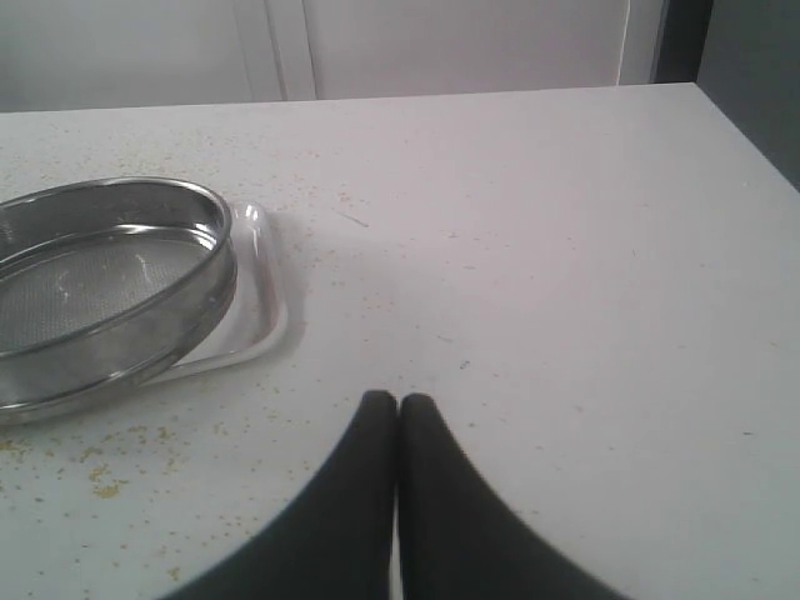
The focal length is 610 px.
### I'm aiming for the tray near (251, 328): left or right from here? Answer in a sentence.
Pretty sure it's left.

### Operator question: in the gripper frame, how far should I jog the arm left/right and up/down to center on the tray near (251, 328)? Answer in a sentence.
The gripper should go 8.9 centimetres left and 9.6 centimetres down.

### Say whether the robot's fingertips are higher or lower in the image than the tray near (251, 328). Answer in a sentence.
In the image, the robot's fingertips appear lower than the tray near (251, 328).

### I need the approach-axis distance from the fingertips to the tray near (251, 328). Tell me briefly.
25.5 centimetres in the pointing direction.

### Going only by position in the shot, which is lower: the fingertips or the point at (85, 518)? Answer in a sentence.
In the shot, the point at (85, 518) appears lower than the fingertips.

